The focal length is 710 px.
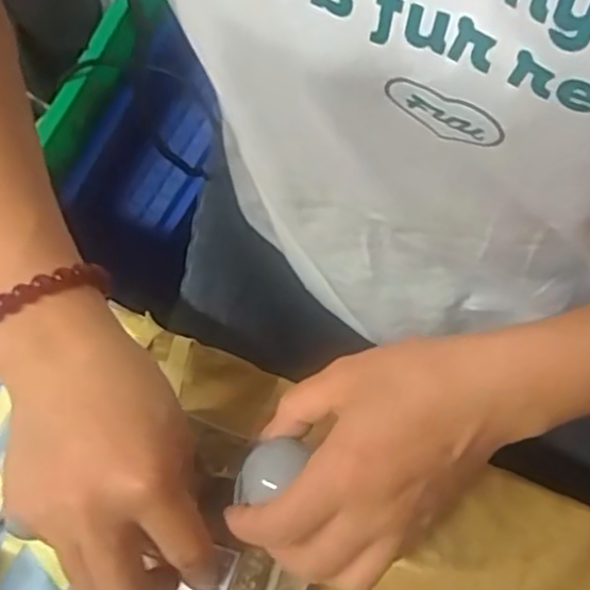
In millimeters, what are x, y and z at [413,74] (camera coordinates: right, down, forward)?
(37, -65, 223)

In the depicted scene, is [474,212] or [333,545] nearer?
[333,545]

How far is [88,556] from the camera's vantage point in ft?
0.853

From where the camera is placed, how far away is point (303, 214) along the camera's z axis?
1.139ft

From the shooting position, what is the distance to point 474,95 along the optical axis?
0.217 m

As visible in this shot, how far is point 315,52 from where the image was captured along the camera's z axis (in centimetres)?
23.6

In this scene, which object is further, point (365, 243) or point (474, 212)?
point (365, 243)

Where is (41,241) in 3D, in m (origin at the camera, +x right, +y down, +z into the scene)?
(-0.097, -0.018, 0.294)

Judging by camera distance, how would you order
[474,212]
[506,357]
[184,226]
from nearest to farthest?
1. [506,357]
2. [474,212]
3. [184,226]

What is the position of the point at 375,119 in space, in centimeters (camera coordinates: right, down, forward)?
(2.9, -6.0, 25.7)

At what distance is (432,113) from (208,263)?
264 mm

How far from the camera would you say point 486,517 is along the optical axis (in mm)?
337

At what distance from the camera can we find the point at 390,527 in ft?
0.862

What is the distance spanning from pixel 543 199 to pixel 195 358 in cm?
20.3

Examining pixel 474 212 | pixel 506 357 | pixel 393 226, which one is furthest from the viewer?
pixel 393 226

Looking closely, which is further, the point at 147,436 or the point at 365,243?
the point at 365,243

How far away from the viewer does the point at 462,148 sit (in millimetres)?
247

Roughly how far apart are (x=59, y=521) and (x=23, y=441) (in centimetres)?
3.4

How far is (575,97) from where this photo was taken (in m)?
0.198

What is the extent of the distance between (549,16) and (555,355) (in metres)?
0.122

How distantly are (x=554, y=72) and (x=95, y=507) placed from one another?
0.206 meters

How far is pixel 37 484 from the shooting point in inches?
10.51

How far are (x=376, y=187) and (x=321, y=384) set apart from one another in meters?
0.087
